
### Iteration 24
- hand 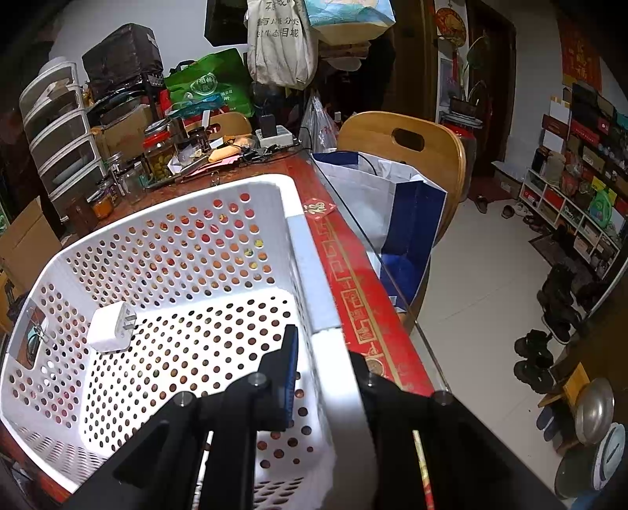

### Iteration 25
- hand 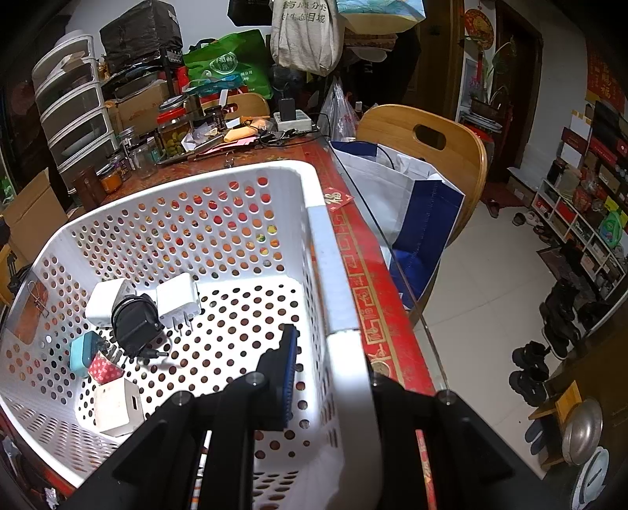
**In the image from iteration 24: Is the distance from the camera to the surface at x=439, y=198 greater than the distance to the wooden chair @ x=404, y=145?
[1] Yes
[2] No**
2

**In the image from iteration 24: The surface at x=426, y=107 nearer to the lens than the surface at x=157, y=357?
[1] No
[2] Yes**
1

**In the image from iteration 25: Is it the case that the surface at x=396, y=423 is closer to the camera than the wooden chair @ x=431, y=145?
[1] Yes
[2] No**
1

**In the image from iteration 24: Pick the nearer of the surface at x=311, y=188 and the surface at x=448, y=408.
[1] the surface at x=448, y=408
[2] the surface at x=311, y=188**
1

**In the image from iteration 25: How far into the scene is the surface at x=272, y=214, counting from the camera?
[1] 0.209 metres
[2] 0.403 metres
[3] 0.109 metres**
1

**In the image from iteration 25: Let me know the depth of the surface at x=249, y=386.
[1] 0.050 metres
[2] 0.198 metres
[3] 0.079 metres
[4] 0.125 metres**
3

